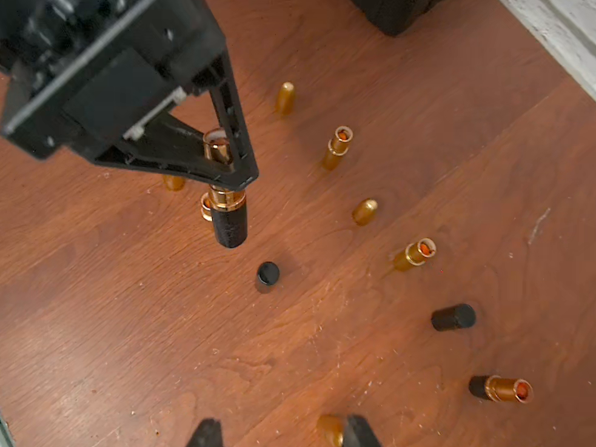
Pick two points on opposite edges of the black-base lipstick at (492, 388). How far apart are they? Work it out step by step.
Physical size ≈ 5.6 cm
Edges: (468, 385), (530, 393)
Size in the image = sqrt((530 - 468)^2 + (393 - 385)^2) = 63 px
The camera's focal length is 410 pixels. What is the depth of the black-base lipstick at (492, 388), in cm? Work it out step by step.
Depth = focal length * physical size / size in the image = 410 * 5.6 / 63 = 36.4 cm
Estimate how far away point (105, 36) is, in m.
0.12
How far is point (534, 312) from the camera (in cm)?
41.7
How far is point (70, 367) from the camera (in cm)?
35.5
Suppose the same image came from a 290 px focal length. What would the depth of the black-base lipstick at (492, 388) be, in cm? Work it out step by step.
Depth = focal length * physical size / size in the image = 290 * 5.6 / 63 = 25.8 cm
